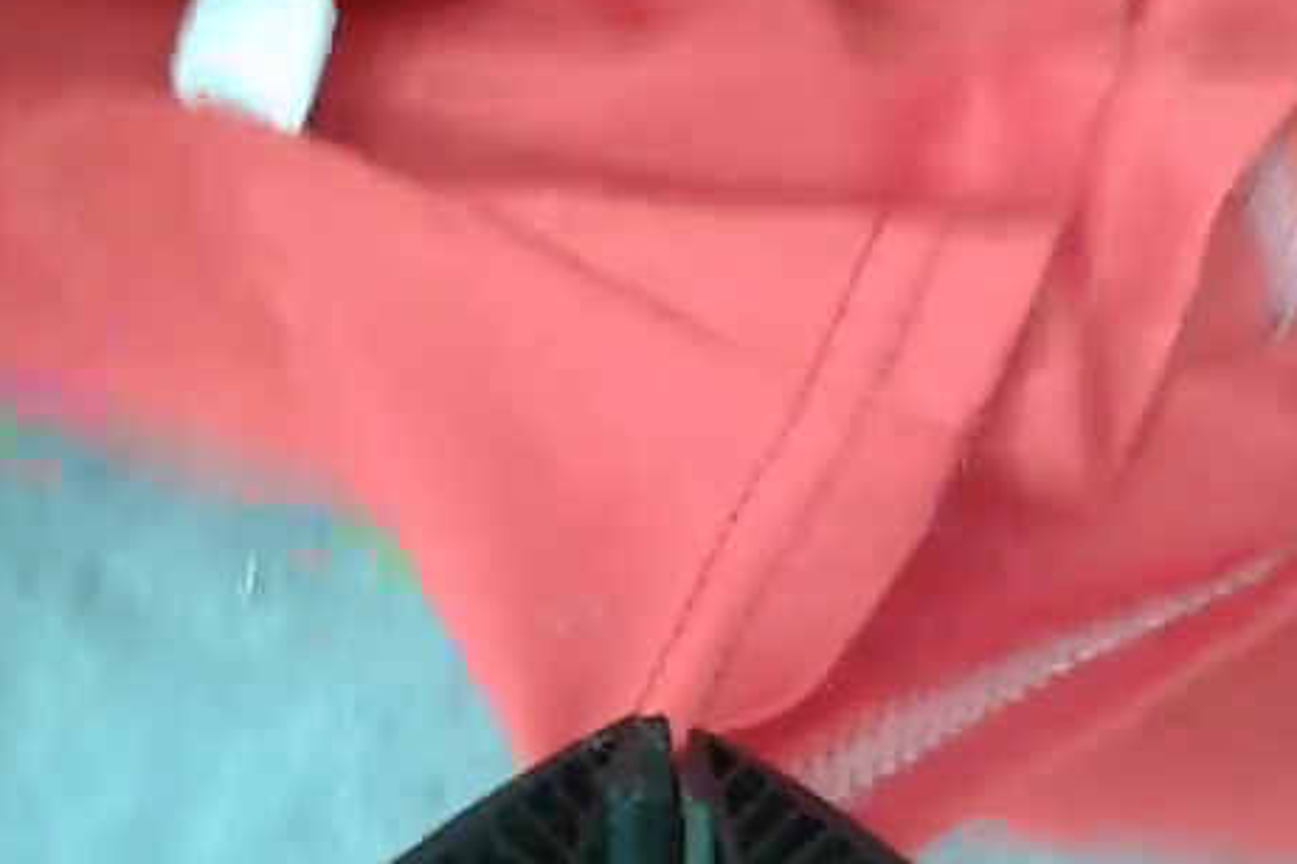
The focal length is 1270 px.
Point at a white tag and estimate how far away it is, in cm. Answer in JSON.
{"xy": [257, 29], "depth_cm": 15.4}
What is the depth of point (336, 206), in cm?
15.6
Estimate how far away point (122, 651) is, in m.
0.204
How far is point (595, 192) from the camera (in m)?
0.157
